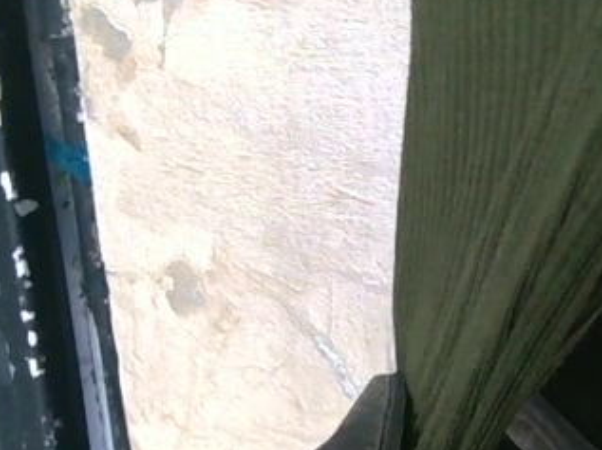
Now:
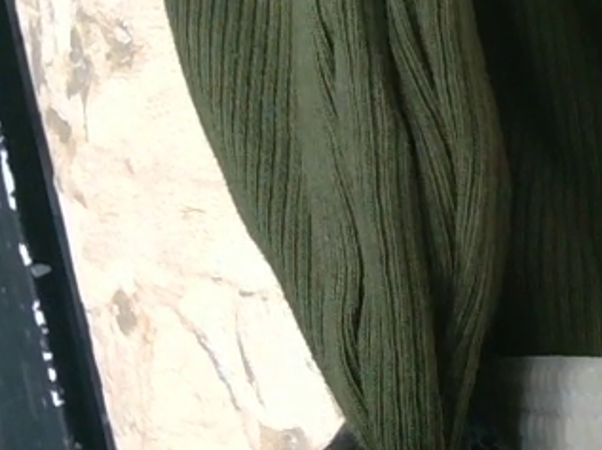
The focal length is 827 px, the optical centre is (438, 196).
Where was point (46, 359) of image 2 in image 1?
[25, 320]
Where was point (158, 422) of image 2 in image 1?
[214, 420]
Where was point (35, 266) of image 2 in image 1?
[20, 202]
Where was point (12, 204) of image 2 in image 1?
out of view
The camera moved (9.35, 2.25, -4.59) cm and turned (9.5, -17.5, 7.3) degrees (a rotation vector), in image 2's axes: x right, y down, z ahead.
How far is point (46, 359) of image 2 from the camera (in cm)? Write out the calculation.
In image 1: (25, 320)
Lens distortion: small
Without the rotation = (25, 320) rotated by (-9.5, 17.5, -7.3) degrees = (322, 481)
Disparity in x = 322 - 46 = 276 px
Pixels from centre = 322 - 438 = -116 px
Depth = (focal length * move right - pixels from centre * move ahead) / disparity = (827 * 9.35 - (-116) * (-4.59)) / 276 = (7732.45 - 532.44) / 276 = 7200.01 / 276 = 26.1 cm
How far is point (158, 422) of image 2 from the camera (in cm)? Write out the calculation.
In image 1: (214, 420)
Lens distortion: small
Without the rotation = (214, 420) rotated by (-9.5, 17.5, -7.3) degrees = (506, 579)
Disparity in x = 506 - 158 = 348 px
Pixels from centre = 506 - 438 = 68 px
Depth = (focal length * move right - pixels from centre * move ahead) / disparity = (827 * 9.35 - 68 * (-4.59)) / 348 = (7732.45 - (-312.12)) / 348 = 8044.57 / 348 = 23.1 cm
